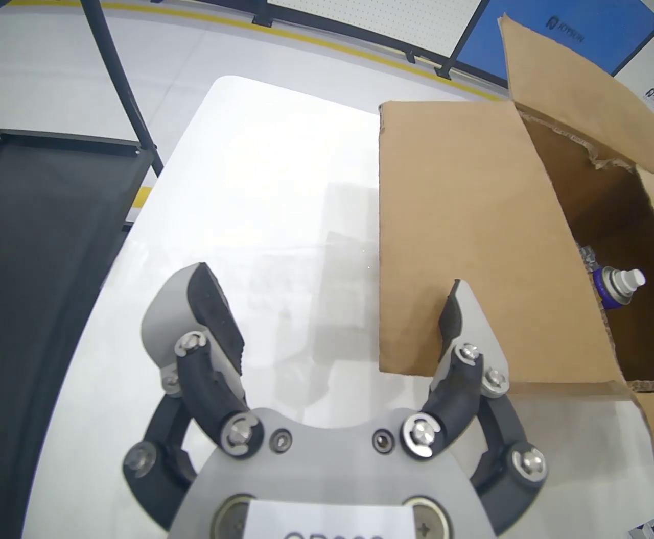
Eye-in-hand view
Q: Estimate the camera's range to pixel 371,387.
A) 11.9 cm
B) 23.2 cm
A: B) 23.2 cm
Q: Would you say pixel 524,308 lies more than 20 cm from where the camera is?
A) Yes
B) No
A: B) No
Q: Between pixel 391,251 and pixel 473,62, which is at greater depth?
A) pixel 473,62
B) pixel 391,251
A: A) pixel 473,62
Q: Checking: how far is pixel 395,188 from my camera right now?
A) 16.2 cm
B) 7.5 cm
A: A) 16.2 cm
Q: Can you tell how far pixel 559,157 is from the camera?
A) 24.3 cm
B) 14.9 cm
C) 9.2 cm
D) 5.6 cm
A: A) 24.3 cm
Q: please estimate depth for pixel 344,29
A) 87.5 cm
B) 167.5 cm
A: B) 167.5 cm
